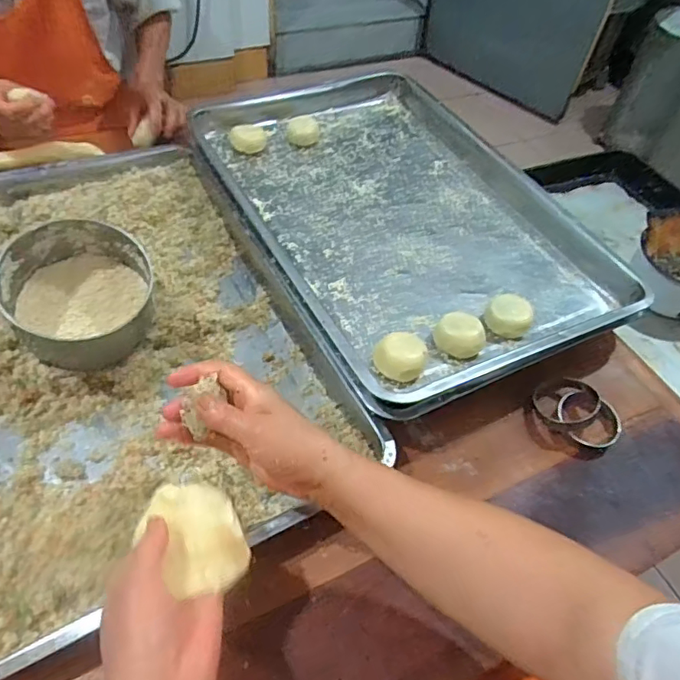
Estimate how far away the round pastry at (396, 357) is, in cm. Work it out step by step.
Endpoints: (372, 357), (427, 357)
Real size ≈ 5.6 cm
Size in the image = 427 - 372 = 55 px
Focal length ≈ 540 px
Depth = focal length · real size / size in the image = 540 · 5.6 / 55 = 55.0 cm
